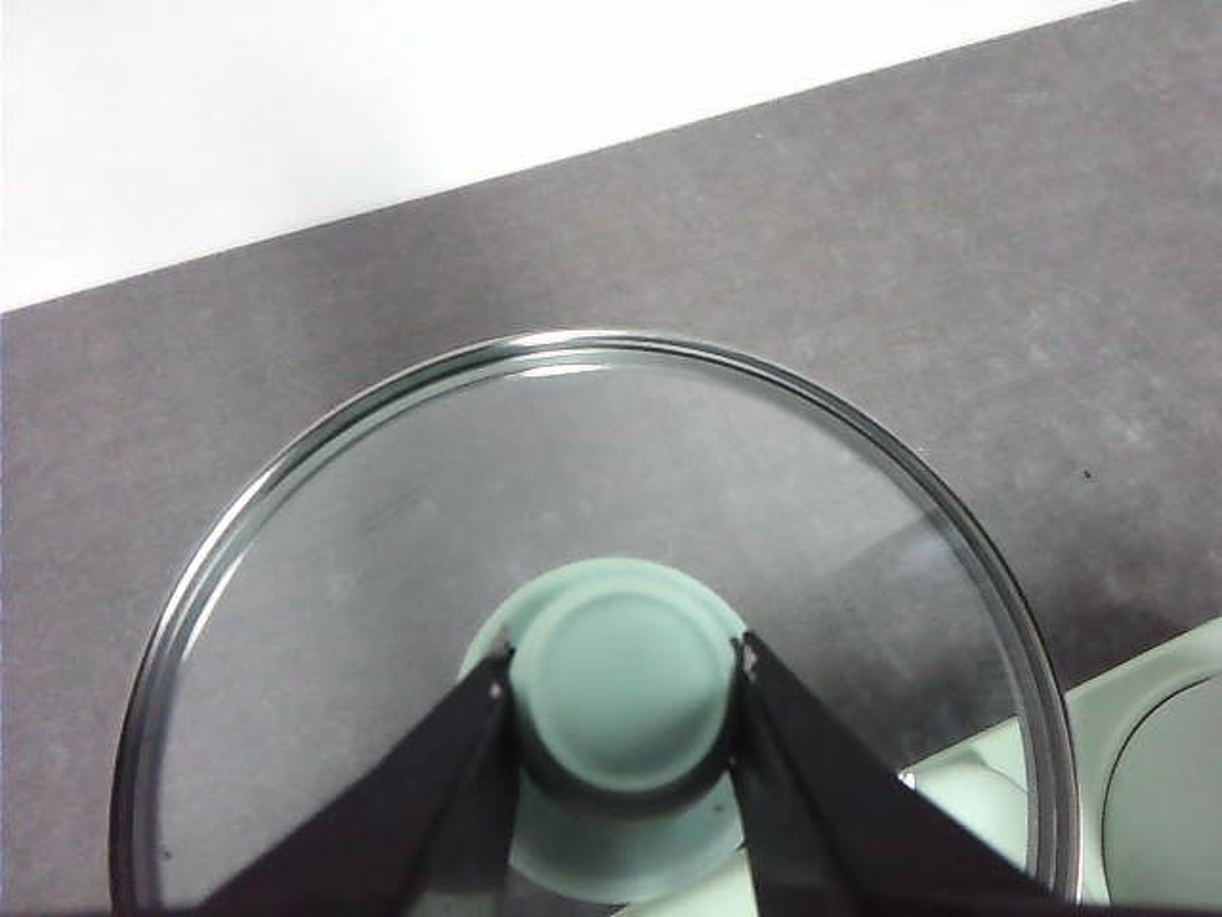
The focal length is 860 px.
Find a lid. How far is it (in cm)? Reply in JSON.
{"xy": [430, 526], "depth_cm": 39.8}
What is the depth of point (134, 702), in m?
0.139
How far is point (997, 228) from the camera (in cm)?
51.3
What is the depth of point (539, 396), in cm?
40.6
